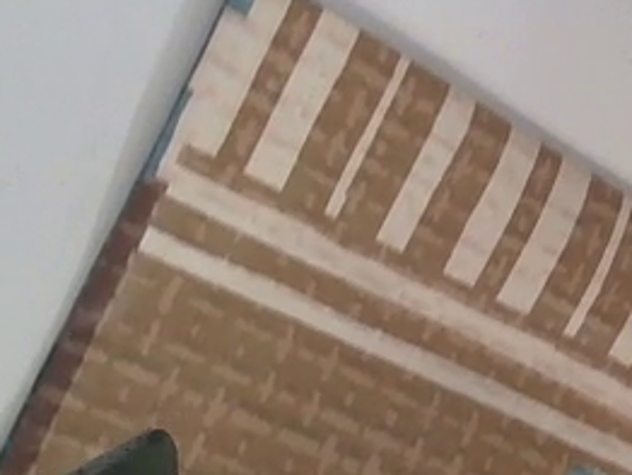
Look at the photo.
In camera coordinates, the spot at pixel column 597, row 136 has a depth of 30.9 cm.
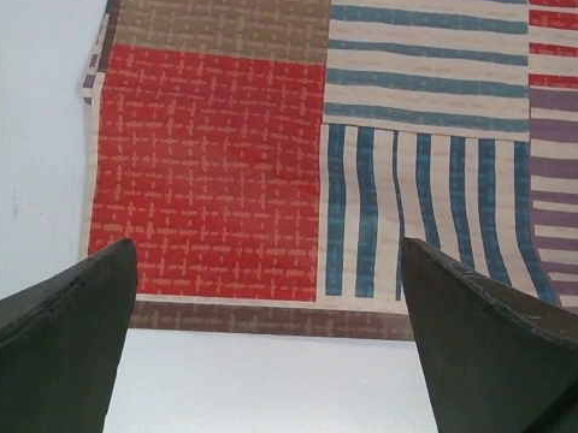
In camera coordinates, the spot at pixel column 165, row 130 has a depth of 32.6 cm.
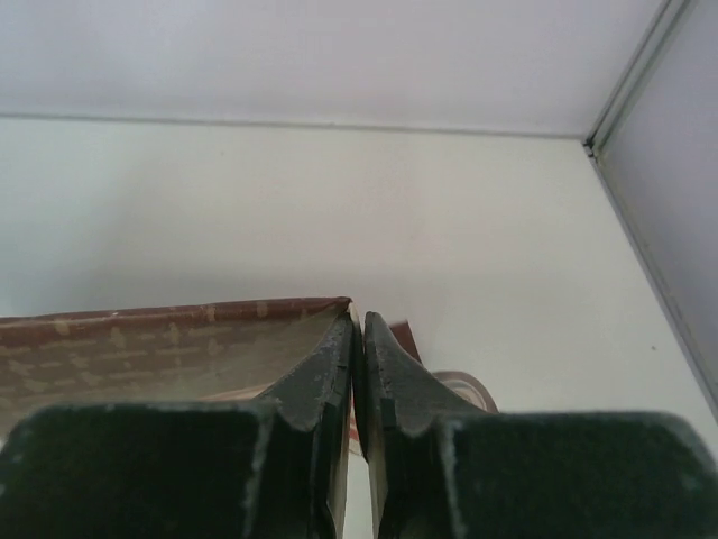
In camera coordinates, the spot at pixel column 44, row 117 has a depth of 70.7 cm.
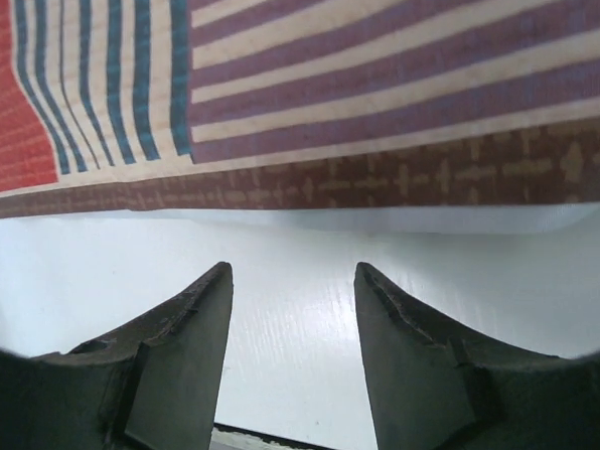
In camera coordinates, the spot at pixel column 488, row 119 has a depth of 13.1 cm.
